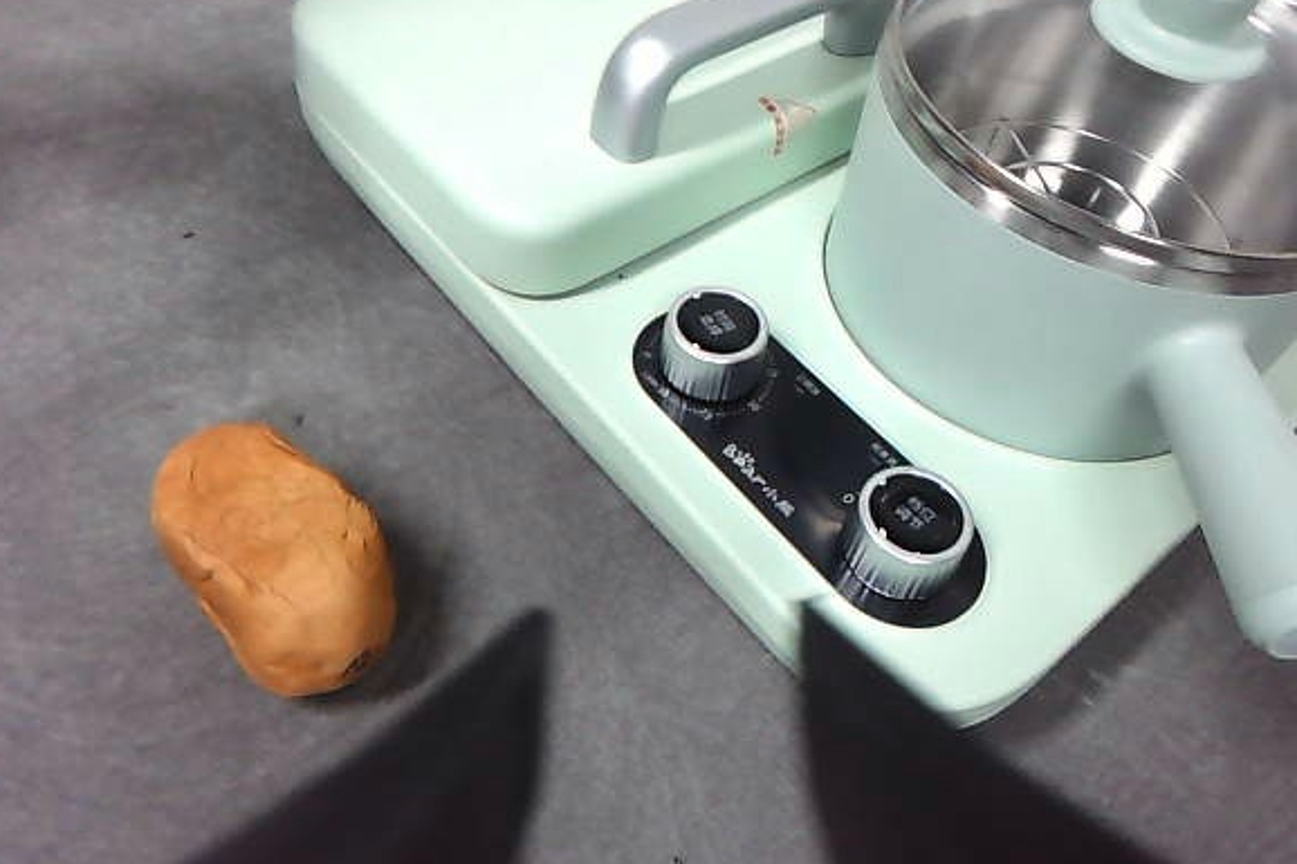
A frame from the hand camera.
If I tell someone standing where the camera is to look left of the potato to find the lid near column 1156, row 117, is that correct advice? No.
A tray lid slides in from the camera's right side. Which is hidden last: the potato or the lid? The potato.
